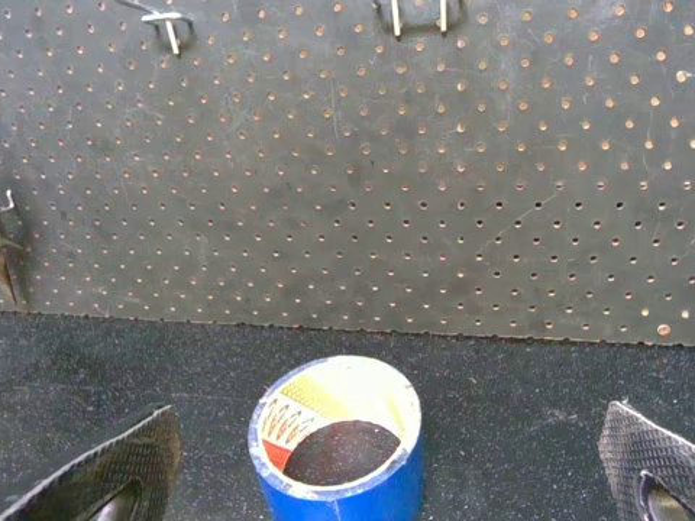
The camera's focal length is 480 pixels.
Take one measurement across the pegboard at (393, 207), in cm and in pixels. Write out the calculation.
Physical span: about 20.8 cm
Edge pixels: (393, 38), (393, 329)
Apparent span = 329 - 38 = 291 px
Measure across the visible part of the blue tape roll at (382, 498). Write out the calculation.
Physical span: about 8.2 cm
Edge pixels: (249, 438), (422, 438)
Apparent span = 422 - 249 = 173 px
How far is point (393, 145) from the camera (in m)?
0.324
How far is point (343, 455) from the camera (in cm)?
27.4
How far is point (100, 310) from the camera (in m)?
0.424
